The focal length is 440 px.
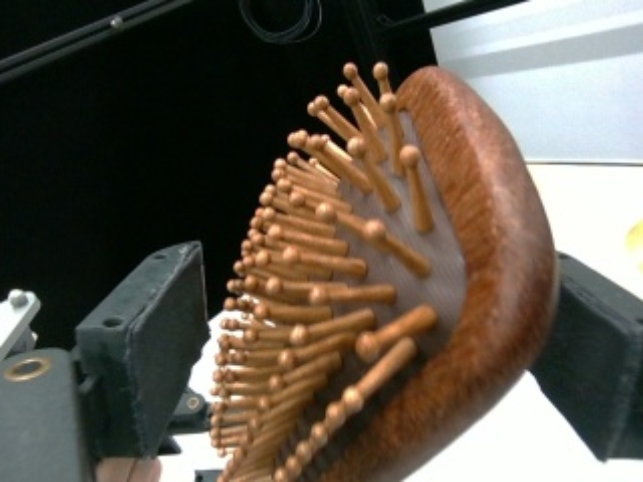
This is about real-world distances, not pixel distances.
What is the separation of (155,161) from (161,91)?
0.190m

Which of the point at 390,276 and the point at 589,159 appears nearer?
the point at 390,276

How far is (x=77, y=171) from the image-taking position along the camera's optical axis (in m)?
1.082

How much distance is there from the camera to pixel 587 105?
131.5 cm

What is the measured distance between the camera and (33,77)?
983mm

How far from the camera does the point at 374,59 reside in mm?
1403

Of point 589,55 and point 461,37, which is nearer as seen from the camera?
point 589,55

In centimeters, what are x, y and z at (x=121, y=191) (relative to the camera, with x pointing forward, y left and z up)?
(115.8, 53.6, 13.2)

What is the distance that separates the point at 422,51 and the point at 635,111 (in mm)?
628

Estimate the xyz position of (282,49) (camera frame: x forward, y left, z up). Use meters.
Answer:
(1.374, 0.124, 0.607)

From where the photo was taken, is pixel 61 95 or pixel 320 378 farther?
pixel 61 95

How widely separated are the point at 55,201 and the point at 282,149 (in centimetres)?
67.9

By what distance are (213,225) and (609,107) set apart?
1226mm

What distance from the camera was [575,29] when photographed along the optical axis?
122.7 centimetres

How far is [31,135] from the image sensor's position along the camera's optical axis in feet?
3.297

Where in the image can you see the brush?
(481, 264)

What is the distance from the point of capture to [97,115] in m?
1.084

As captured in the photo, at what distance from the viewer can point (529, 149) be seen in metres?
1.534
